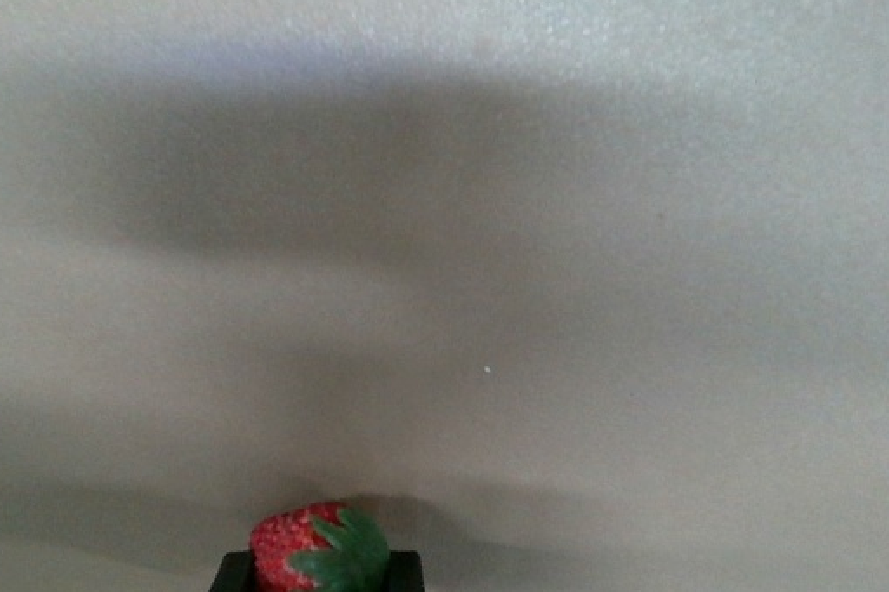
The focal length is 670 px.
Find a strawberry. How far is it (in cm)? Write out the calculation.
Location: (322, 554)
Edge pixels: (256, 585), (384, 573)
Apparent span = sqrt((384 - 256)**2 + (585 - 573)**2) = 129 px
Real span ~ 2.7 cm
Depth = focal length * real span / apparent span = 670 * 2.7 / 129 = 14.0 cm
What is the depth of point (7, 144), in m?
0.136
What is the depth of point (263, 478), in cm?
15.9
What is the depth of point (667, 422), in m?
0.141
